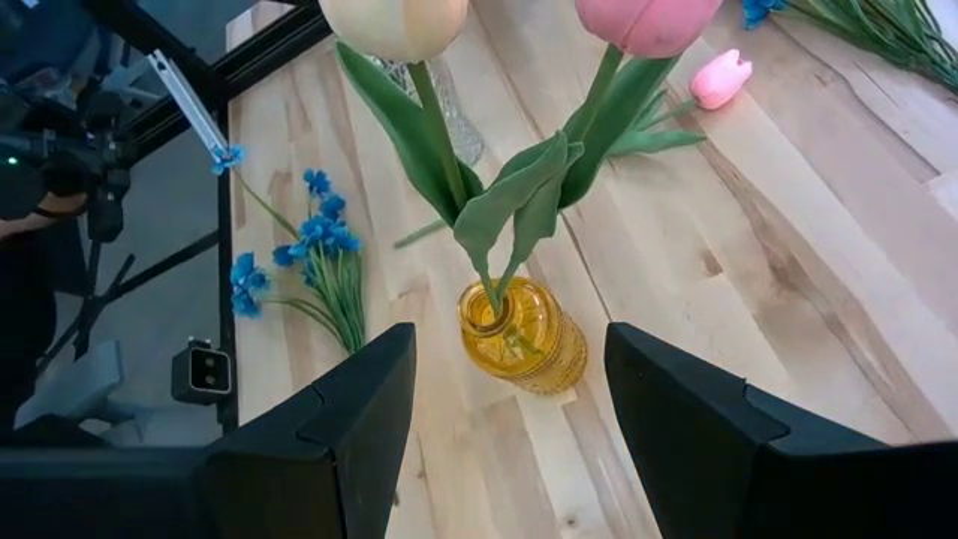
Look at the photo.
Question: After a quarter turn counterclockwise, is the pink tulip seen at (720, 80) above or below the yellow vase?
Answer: above

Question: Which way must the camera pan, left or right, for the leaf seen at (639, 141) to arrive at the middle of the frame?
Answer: right

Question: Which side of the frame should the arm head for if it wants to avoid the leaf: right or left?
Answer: left

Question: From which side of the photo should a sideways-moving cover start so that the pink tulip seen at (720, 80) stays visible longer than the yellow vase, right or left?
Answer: left

